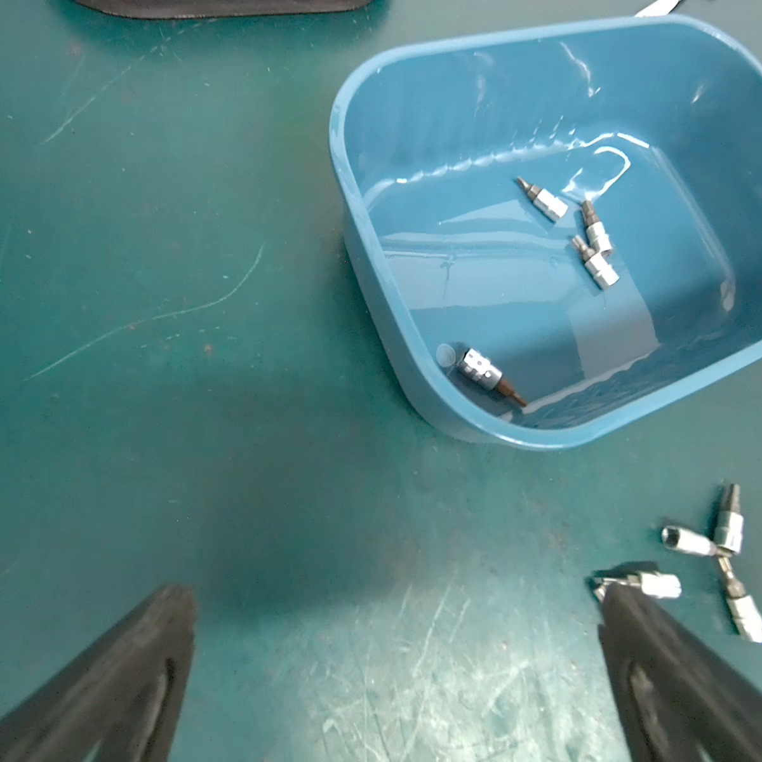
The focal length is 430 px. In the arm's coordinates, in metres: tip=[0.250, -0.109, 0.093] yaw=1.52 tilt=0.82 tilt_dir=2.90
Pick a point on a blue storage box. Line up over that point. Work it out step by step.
Blue storage box: pixel (636, 115)
Going straight down, the gripper lands at: (357, 576)
Offset right in the image ≈ 0.160 m
Offset up in the image ≈ 0.239 m
Image right, in the arm's axes = (cos(yaw), sin(yaw)) = (cos(1.52), sin(1.52)) = (0.051, 0.999)
Image up, in the arm's axes = (-sin(yaw), cos(yaw)) = (-0.999, 0.051)
Move = offset right * image right + offset up * image up = 0.160 * (0.051, 0.999) + 0.239 * (-0.999, 0.051) = (-0.231, 0.172) m
Target = tip + move = (0.250, -0.109) + (-0.231, 0.172) = (0.019, 0.063) m
Length of the move = sqrt((-0.231)^2 + 0.172^2) = 0.288 m
Already lined up (within 0.02 m)? 0.288 >= 0.02, so no
